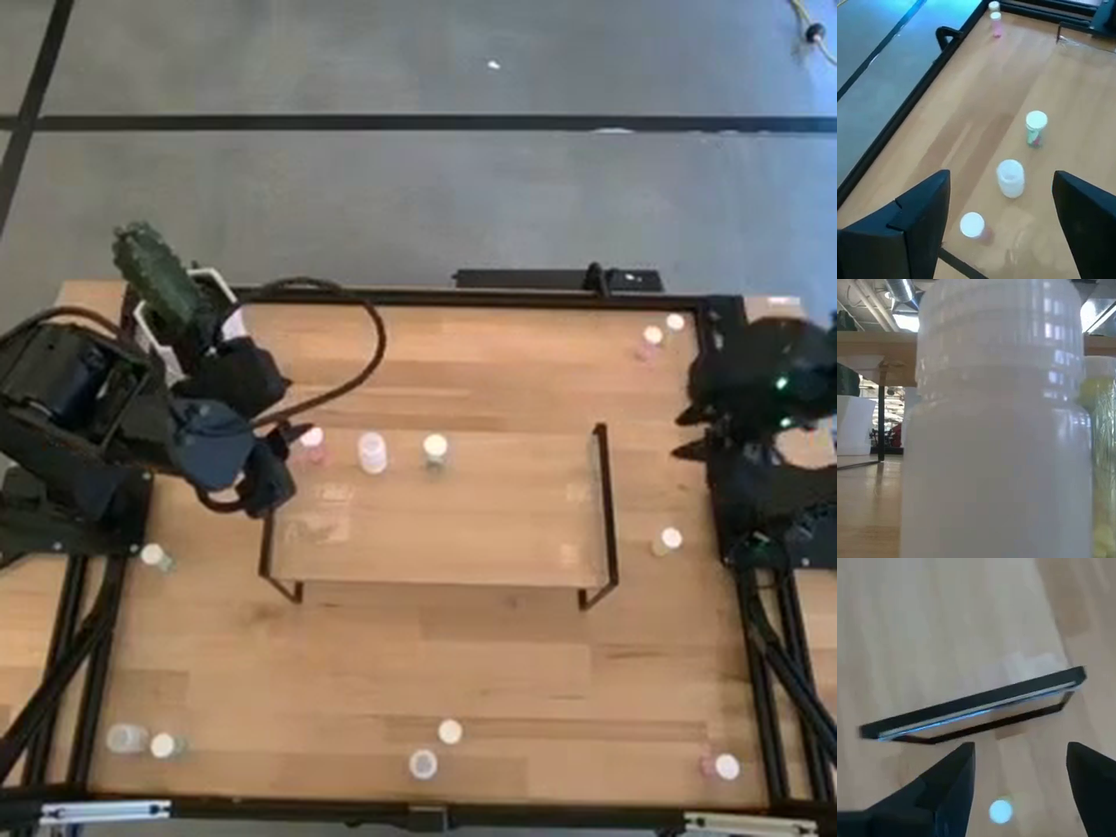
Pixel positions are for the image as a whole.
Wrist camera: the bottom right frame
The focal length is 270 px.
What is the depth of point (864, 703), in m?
0.43
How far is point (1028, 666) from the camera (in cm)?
26.3
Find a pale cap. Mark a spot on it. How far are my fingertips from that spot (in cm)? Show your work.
Where the fingertips would meet: pixel (1020, 752), depth ≈ 10.9 cm
Pale cap: pixel (1001, 811), depth ≈ 32.8 cm
Ahead = object depth - fingertip depth = 32.8 - 10.9 = 21.9 cm
Right of the fingertips ≈ -0.2 cm
Down from the fingertips ≈ 11.0 cm
Total distance = √(ahead² + right² + down²) = √(21.9² + (-0.2)² + 11.0²) = 24.5 cm
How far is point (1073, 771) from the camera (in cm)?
9.5
